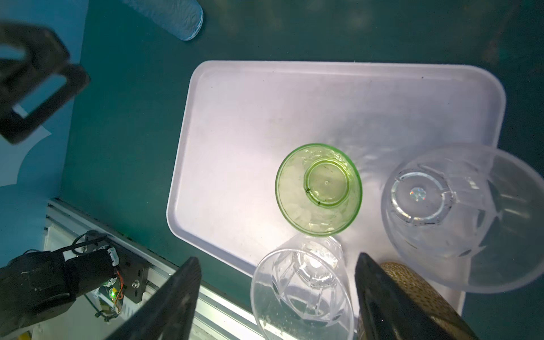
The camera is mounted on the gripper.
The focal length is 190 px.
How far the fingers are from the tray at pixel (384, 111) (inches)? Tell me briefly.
The separation between the fingertips and the tray at pixel (384, 111) measures 7.8 inches.
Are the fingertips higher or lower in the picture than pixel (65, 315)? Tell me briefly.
In the picture, the fingertips appear higher than pixel (65, 315).
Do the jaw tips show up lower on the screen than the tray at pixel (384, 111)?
Yes.
